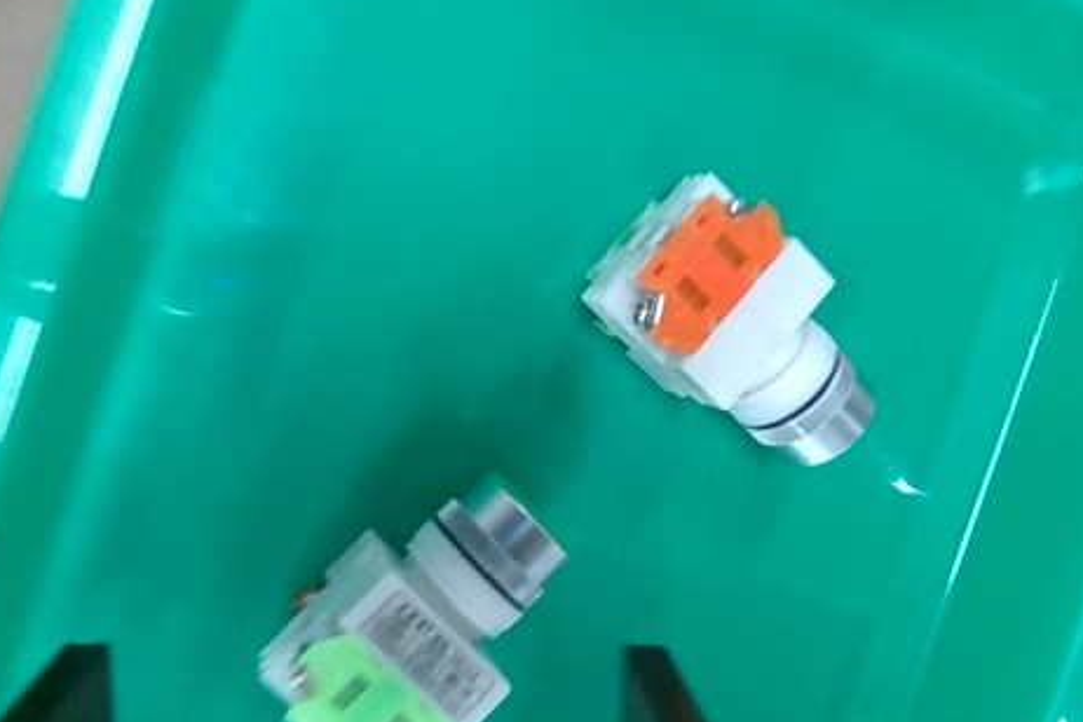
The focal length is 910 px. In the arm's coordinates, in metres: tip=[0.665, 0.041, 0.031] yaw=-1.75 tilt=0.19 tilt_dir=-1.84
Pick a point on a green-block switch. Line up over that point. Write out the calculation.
Green-block switch: pixel (399, 655)
Going straight down, the gripper lands at: (356, 620)
Offset right in the image ≈ 0.008 m
Offset up in the image ≈ -0.008 m
Image right, in the arm's axes = (cos(yaw), sin(yaw)) = (cos(-1.75), sin(-1.75)) = (-0.178, -0.984)
Image up, in the arm's axes = (-sin(yaw), cos(yaw)) = (0.984, -0.178)
Move = offset right × image right + offset up × image up = 0.008 × (-0.178, -0.984) + (-0.008) × (0.984, -0.178) = (-0.009, -0.006) m
Target = tip + move = (0.665, 0.041) + (-0.009, -0.006) = (0.656, 0.035) m
Length of the move = √((-0.009)² + (-0.006)²) = 0.011 m
Already lined up (within 0.02 m)? 0.011 < 0.02, so yes
